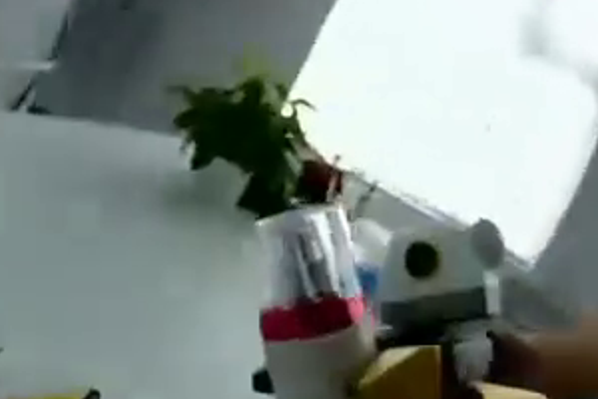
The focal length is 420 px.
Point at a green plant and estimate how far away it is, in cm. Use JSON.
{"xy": [248, 126], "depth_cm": 102.7}
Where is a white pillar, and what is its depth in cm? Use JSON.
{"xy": [8, 22], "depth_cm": 215.7}
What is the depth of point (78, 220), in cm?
68.1
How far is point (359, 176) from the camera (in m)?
2.33
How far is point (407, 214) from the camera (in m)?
2.19
